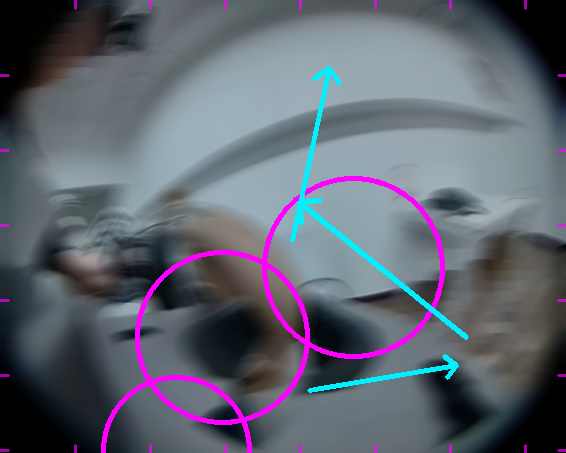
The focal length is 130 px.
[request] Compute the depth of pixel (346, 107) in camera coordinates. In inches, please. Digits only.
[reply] 23.6
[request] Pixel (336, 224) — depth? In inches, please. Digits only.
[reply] 35.2
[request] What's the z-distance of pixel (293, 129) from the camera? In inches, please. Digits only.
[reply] 31.1
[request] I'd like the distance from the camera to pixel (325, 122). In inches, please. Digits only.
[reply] 29.2
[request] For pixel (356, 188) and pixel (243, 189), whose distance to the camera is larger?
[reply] pixel (243, 189)
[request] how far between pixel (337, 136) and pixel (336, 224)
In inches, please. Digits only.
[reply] 23.5
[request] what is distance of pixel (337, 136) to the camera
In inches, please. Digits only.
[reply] 29.7
